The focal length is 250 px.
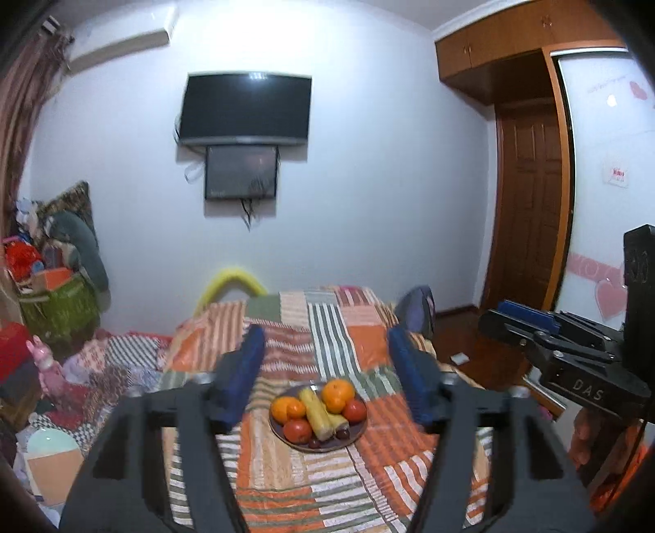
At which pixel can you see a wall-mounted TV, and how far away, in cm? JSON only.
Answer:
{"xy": [245, 109], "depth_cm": 111.1}

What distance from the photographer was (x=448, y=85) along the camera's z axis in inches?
60.07

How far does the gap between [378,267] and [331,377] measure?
120.2 cm

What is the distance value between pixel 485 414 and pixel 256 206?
4.637ft

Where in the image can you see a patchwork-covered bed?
(286, 483)

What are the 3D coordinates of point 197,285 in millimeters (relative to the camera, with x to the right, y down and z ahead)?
(-770, 120, 1339)

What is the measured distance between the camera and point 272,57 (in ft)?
3.654

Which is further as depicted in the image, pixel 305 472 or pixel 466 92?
pixel 466 92

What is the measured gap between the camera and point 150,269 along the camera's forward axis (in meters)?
1.213

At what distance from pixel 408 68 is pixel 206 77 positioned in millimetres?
1405

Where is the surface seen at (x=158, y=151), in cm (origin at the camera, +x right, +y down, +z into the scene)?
(-95.2, -63.3, 106.7)

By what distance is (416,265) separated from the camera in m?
1.820

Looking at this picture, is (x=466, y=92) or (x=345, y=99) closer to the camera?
(x=345, y=99)

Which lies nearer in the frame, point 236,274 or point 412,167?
point 236,274

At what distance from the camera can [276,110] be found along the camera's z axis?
116.7 cm

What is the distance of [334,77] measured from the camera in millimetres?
1270

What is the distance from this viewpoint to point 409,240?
1744 millimetres

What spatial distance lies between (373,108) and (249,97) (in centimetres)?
79.2

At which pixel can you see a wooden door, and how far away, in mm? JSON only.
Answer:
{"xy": [532, 204], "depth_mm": 1507}

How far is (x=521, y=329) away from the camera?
12.3 centimetres

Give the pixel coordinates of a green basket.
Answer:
(61, 303)

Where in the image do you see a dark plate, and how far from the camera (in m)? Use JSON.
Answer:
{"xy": [356, 430], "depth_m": 0.385}
